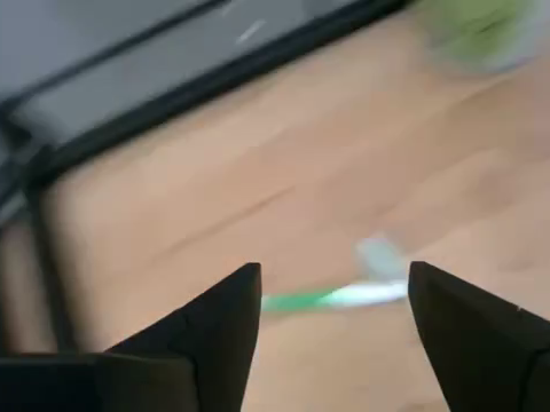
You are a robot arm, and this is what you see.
In this picture, how far from the camera is the spot at (542, 70) in m? Digits only.
Answer: 0.297
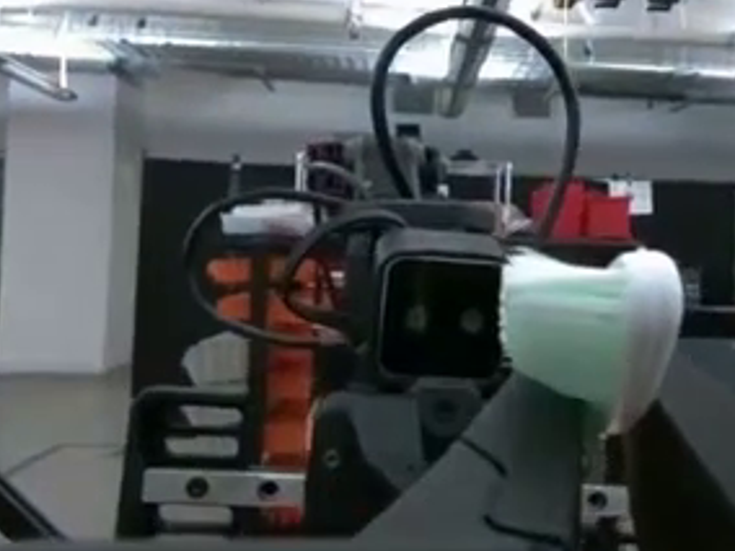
In this picture, how far from the camera is the spot at (469, 65) in m? Digits only.
Answer: 4.771
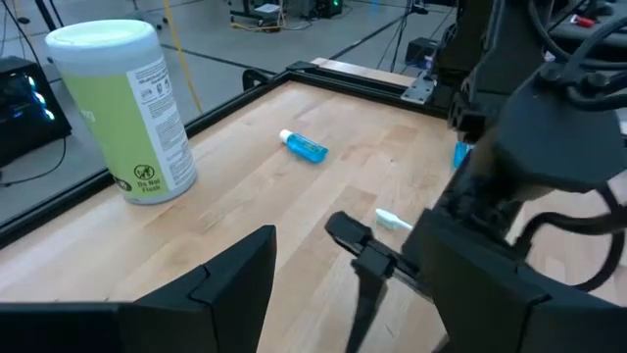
In this picture, how far from the camera is the spot at (597, 243) in m? Digits only.
Answer: 0.397
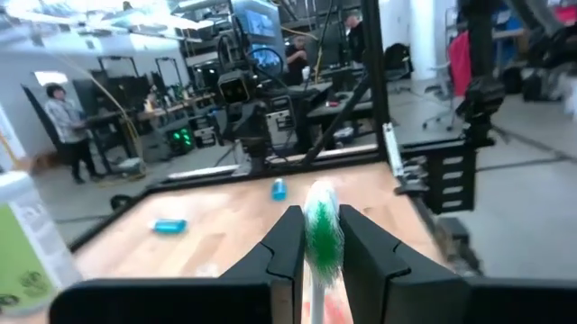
In this picture, how far from the camera is the spot at (425, 33) in m? Digits only.
Answer: 4.844
